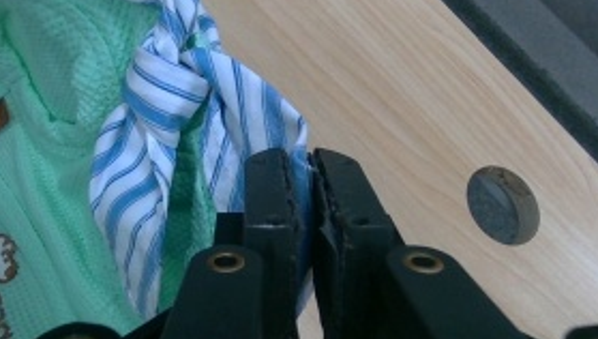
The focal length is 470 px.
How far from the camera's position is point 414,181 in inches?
10.68

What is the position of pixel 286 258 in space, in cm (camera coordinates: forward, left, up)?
(7.4, 0.2, -1.4)

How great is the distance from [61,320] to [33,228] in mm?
43

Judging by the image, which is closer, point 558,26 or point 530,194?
point 530,194

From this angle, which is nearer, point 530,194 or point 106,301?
point 106,301

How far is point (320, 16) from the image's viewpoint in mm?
298

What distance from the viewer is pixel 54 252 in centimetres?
19.5

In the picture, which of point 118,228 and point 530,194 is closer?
point 118,228

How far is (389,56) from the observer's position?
302 millimetres

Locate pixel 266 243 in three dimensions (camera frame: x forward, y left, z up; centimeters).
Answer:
(7.3, 0.5, -1.2)

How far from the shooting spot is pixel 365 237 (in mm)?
75

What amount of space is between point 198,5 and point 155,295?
64 millimetres

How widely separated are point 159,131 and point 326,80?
19.6 centimetres

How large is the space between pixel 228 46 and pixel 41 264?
15.4cm

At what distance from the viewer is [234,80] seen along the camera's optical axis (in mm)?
94

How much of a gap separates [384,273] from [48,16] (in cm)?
11.6

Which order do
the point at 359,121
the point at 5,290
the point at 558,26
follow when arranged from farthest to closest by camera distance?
the point at 558,26 → the point at 359,121 → the point at 5,290

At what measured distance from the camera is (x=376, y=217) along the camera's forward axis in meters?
0.078

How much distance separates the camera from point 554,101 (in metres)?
1.104

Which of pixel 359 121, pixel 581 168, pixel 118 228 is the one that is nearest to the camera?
pixel 118 228

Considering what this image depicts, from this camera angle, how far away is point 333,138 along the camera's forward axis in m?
0.267

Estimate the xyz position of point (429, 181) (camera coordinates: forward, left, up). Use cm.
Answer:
(27.4, -7.4, -0.7)
